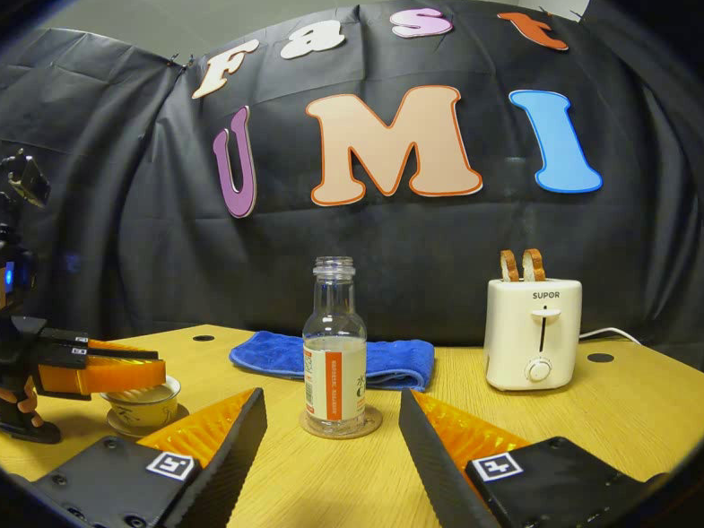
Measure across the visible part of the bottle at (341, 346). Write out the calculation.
Actual size ~ 5.7 cm
Endpoints: (304, 346), (365, 346)
Size in the image = 365 - 304 = 61 px
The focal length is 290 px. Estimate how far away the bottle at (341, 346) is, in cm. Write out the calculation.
Distance = focal length * actual size / size in the image = 290 * 5.7 / 61 = 27.1 cm
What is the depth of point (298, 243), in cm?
66.7
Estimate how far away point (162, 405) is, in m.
0.200
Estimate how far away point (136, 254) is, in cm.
78.6
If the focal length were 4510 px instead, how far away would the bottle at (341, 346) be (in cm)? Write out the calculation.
Distance = focal length * actual size / size in the image = 4510 * 5.7 / 61 = 421.4 cm
